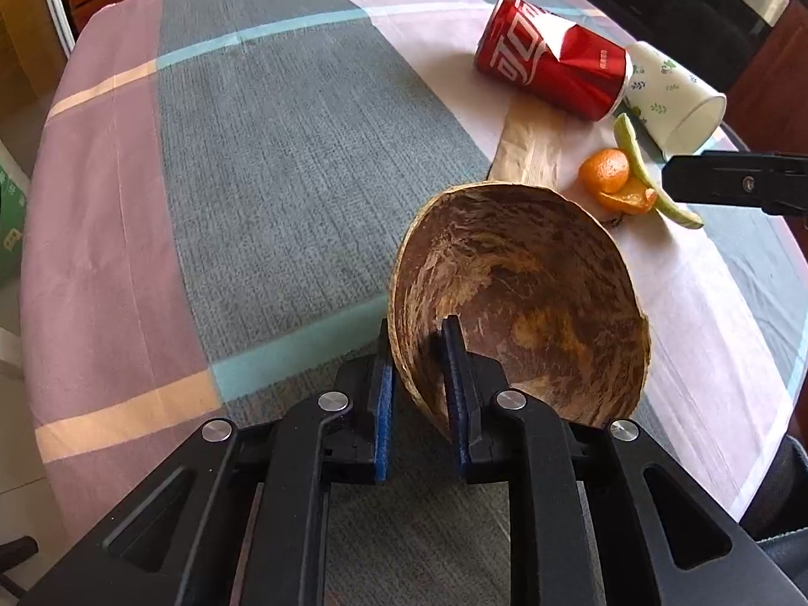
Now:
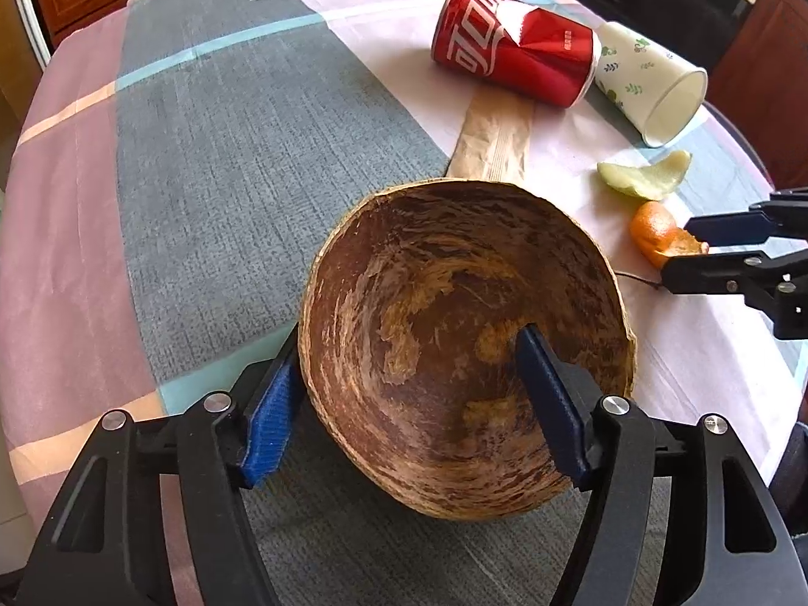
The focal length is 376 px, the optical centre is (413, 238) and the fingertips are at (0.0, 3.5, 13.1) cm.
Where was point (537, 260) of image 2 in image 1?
[561, 256]
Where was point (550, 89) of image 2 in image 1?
[584, 104]
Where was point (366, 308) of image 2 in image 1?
[425, 299]
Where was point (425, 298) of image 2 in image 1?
[469, 290]
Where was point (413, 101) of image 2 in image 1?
[457, 104]
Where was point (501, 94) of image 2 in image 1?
[536, 103]
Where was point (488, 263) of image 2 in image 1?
[518, 258]
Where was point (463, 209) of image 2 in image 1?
[504, 210]
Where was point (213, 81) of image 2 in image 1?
[260, 68]
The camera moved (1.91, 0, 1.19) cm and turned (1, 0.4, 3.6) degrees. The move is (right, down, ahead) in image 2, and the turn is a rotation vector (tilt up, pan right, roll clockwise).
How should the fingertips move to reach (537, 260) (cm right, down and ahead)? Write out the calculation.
In image 1: (561, 256)
Lens distortion: too large to triangulate
Depth by eye: about 12.2 cm
Right of the camera: about 4.2 cm
Down from the camera: about 0.8 cm
Offset = (right, down, depth) - fingertips = (4.2, 0.8, 12.2) - (0.0, 3.5, 13.1) = (4.2, -2.7, -0.9) cm
Between the fingers? no
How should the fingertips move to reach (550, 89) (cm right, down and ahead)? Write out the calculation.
In image 1: (584, 104)
Lens distortion: too large to triangulate
Depth by eye: about 19.6 cm
Right of the camera: about 8.0 cm
Down from the camera: about -8.7 cm
Offset = (right, down, depth) - fingertips = (8.0, -8.7, 19.6) - (0.0, 3.5, 13.1) = (8.0, -12.2, 6.5) cm
Between the fingers? no
